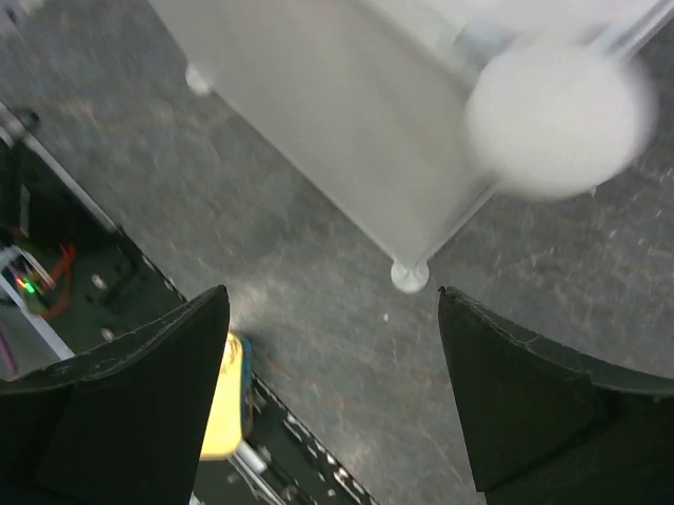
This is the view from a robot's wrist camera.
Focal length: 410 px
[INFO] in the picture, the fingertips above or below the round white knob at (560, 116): below
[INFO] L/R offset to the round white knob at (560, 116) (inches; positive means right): +1.9
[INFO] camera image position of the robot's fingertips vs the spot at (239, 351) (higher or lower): higher
